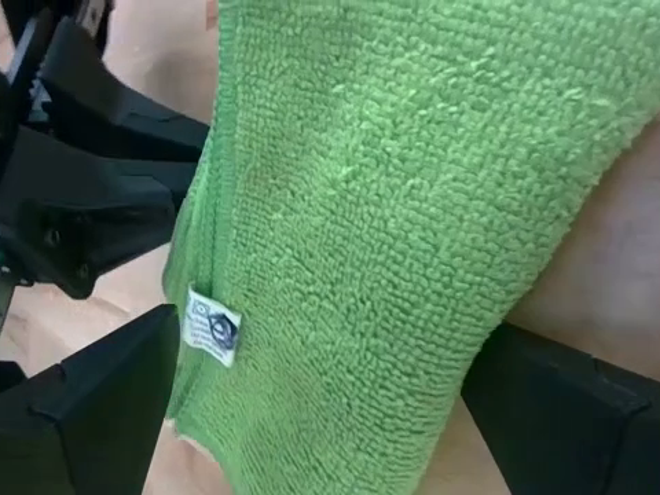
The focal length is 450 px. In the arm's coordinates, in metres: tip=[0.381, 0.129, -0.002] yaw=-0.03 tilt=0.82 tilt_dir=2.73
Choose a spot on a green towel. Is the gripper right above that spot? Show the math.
Green towel: pixel (426, 118)
Spot straight below the gripper: (326, 322)
Error right in the picture ≈ 0.026 m
Error up in the picture ≈ 0.045 m
Picture right, in the arm's axes = (cos(yaw), sin(yaw)) = (cos(-0.03), sin(-0.03)) = (1.000, -0.030)
Picture up, in the arm's axes = (-sin(yaw), cos(yaw)) = (0.030, 1.000)
Move = error right · picture right + error up · picture up = 0.026 · (1.000, -0.030) + 0.045 · (0.030, 1.000) = (0.027, 0.044) m
New position = tip + move = (0.381, 0.129) + (0.027, 0.044) = (0.408, 0.173) m
Distance to move = √(0.027² + 0.044²) = 0.052 m
Lined up (within 0.02 m)? 0.052 ≥ 0.02, so no
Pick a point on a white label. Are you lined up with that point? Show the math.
White label: pixel (209, 325)
Spot straight below the gripper: (326, 322)
Error right in the picture ≈ -0.037 m
Error up in the picture ≈ -0.006 m
Picture right, in the arm's axes = (cos(yaw), sin(yaw)) = (cos(-0.03), sin(-0.03)) = (1.000, -0.030)
Picture up, in the arm's axes = (-sin(yaw), cos(yaw)) = (0.030, 1.000)
Move = error right · picture right + error up · picture up = -0.037 · (1.000, -0.030) + (-0.006) · (0.030, 1.000) = (-0.037, -0.005) m
New position = tip + move = (0.381, 0.129) + (-0.037, -0.005) = (0.344, 0.124) m
Distance to move = √((-0.037)² + (-0.005)²) = 0.037 m
Lined up (within 0.02 m)? 0.037 ≥ 0.02, so no
